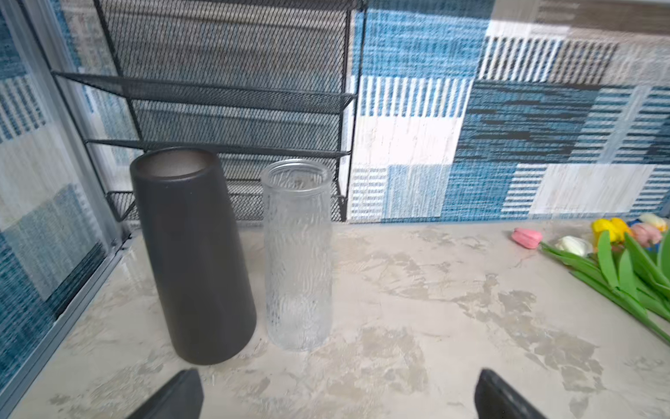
How far apart, point to point, are the spot at pixel (502, 219) and the spot at pixel (353, 29)? (in centimetres) A rough figure will do. Answer in JSON.
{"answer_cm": 49}
How far apart, point to point, are the spot at pixel (8, 173) and the spot at pixel (267, 69)? (in centimetres) A rough figure will do. Answer in JSON.
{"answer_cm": 35}
How far apart, point to point, are the spot at pixel (363, 379) and the spot at pixel (570, 83)? (in centimetres) A rough figure will do. Answer in JSON.
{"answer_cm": 59}
